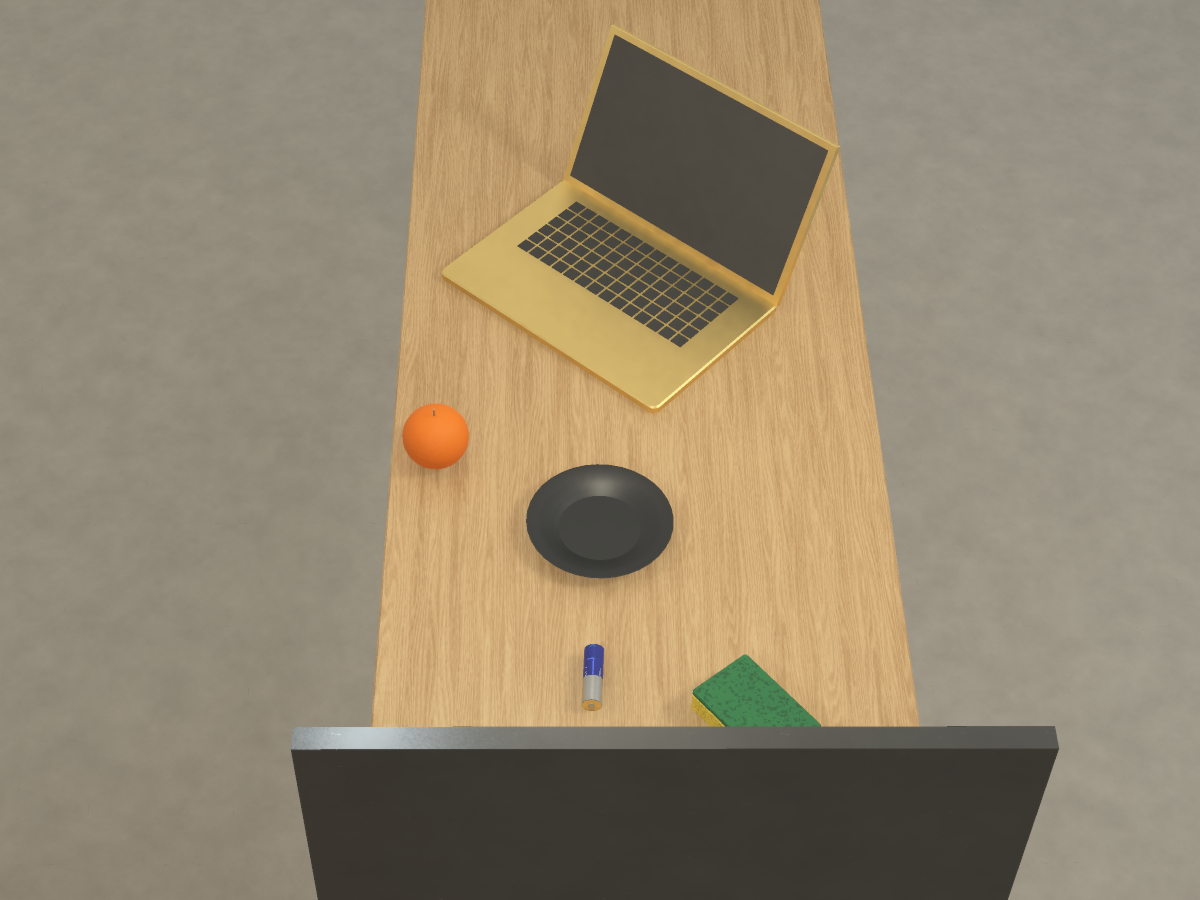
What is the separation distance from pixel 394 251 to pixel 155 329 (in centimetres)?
47.4

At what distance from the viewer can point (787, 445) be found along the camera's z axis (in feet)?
7.571

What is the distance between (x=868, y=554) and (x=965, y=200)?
6.235 ft

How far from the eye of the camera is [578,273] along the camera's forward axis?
2.472 meters

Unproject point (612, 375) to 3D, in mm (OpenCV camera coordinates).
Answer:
(15, -87, 2360)

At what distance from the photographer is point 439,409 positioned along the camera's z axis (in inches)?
88.36

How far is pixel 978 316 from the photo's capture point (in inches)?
147.29

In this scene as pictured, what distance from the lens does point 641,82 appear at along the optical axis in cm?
248.2

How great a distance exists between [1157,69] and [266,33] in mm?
1883

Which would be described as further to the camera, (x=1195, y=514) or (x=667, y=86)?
(x=1195, y=514)

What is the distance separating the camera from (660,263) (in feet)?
8.158

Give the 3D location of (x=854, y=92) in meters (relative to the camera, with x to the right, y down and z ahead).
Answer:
(0.527, -0.740, 4.172)

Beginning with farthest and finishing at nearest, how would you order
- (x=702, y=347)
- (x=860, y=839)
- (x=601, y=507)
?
(x=702, y=347), (x=601, y=507), (x=860, y=839)

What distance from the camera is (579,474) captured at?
2.254 metres

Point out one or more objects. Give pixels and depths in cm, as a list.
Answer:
- plate (599, 521): 222.3 cm

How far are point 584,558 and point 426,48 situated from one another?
925 mm

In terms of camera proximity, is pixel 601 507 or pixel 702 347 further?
pixel 702 347

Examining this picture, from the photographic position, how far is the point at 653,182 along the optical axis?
98.66 inches
